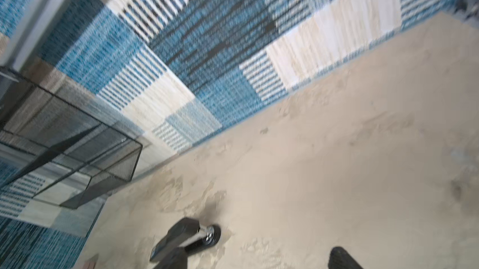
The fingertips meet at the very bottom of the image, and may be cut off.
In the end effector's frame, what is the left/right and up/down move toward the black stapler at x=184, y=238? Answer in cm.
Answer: Left 11.8 centimetres / down 17.4 centimetres.
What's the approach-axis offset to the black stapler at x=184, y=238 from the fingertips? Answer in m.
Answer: Around 0.161 metres.
